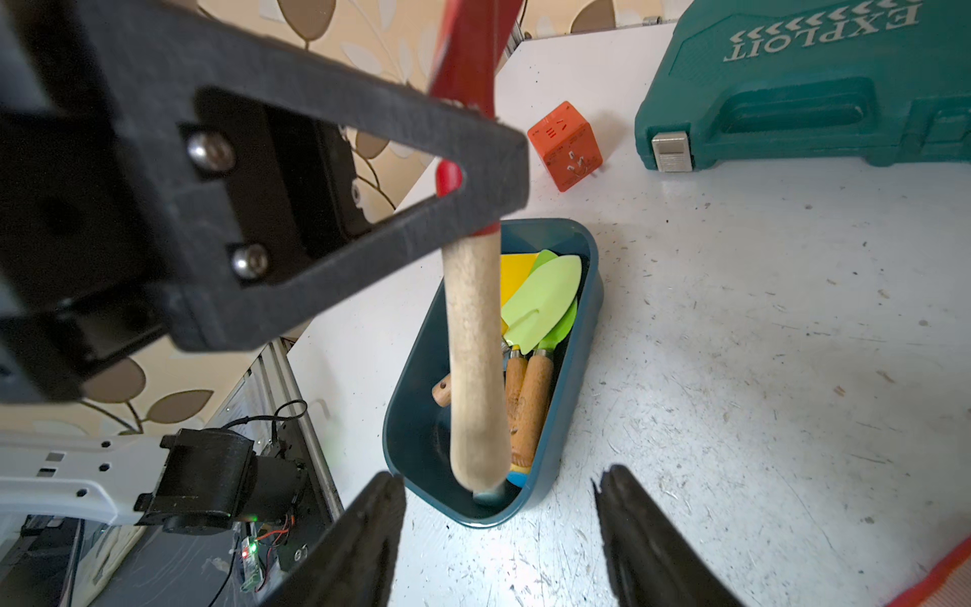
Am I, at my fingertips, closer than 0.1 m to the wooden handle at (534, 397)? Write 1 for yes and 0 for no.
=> 0
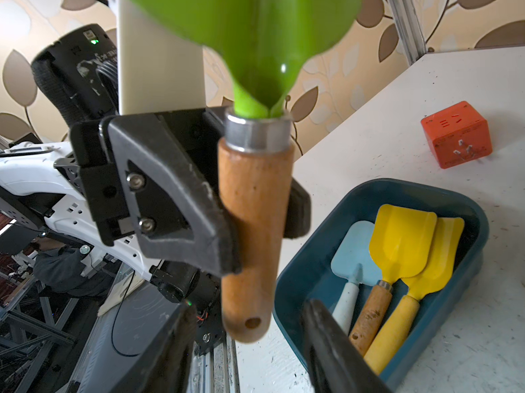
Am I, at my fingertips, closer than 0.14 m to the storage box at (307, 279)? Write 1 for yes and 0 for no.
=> 0
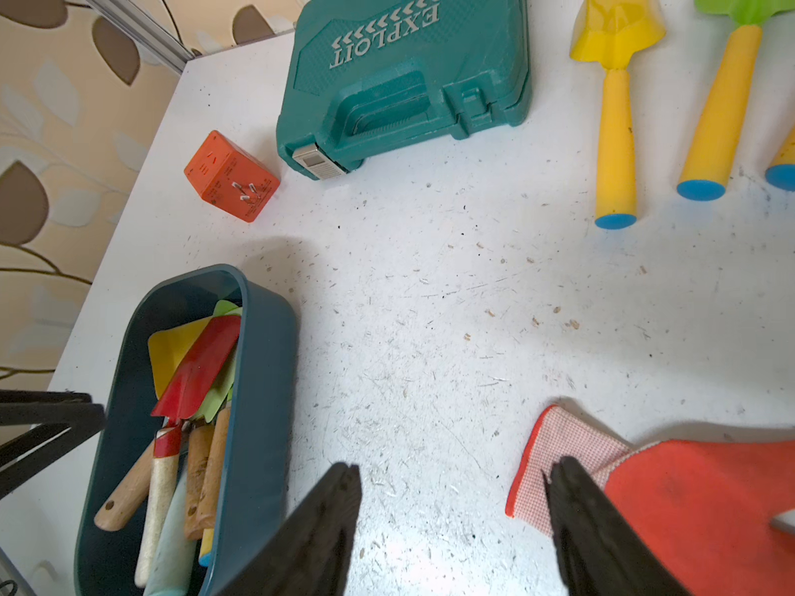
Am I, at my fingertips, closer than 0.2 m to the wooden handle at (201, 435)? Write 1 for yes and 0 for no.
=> 0
